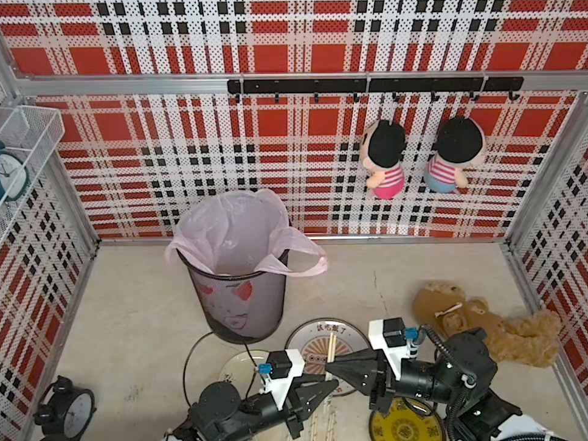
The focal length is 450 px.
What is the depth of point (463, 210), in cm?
122.7
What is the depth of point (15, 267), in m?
0.95
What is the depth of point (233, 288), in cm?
85.6
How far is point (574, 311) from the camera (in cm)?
103.6
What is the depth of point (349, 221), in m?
1.27
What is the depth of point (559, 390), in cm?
96.2
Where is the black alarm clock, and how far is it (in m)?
(64, 410), 0.825 m
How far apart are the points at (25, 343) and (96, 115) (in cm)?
52.5
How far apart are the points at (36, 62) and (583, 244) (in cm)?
122.1
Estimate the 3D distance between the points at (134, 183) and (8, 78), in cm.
34.1
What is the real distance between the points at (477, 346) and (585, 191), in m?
0.63
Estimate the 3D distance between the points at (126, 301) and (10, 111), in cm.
47.1
